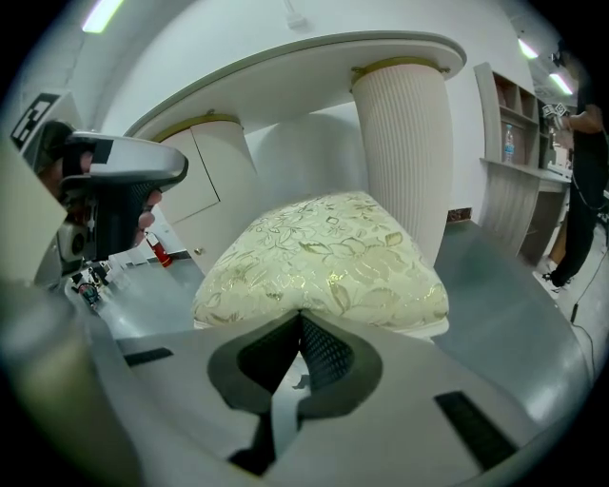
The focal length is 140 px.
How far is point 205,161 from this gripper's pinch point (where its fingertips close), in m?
0.440

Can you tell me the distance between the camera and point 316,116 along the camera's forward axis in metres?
0.599

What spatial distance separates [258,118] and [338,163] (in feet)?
1.505

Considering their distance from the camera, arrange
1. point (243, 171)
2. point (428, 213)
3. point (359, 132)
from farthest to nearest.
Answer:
point (359, 132), point (243, 171), point (428, 213)

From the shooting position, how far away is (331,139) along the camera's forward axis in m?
0.656

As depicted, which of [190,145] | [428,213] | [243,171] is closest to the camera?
[190,145]

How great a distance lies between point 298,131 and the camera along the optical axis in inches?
25.77

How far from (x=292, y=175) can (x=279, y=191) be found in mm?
132

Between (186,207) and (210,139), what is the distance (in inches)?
8.25

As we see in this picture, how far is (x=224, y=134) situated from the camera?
1.133 feet

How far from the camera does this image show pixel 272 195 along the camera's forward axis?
0.875 meters

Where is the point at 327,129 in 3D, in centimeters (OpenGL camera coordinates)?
(13.1, 57.7, -63.2)

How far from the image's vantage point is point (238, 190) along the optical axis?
1.387 ft

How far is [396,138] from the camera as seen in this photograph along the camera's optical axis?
0.284m

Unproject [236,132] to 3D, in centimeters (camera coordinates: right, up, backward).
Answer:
(-22.1, 36.3, -38.9)

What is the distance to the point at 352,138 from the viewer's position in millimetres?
637

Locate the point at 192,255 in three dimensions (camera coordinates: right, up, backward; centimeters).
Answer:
(-37.2, -4.9, -41.8)

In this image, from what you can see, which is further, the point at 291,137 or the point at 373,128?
the point at 291,137

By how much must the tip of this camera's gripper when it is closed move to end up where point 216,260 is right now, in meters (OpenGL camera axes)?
(-0.289, -0.013, -0.343)

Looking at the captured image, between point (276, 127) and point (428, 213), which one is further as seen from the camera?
point (276, 127)

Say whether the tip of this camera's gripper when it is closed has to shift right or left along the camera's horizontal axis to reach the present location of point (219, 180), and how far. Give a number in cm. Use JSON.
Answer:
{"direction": "left", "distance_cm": 23.7}

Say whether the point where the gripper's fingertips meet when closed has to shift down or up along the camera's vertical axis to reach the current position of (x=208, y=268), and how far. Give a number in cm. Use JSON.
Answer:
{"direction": "down", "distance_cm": 4.6}

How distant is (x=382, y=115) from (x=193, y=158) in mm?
514

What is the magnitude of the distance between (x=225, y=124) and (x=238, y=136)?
6.5cm

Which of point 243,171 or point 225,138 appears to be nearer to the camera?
point 225,138

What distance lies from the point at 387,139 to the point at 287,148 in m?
0.564

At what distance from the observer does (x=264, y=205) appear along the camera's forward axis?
54.3 centimetres
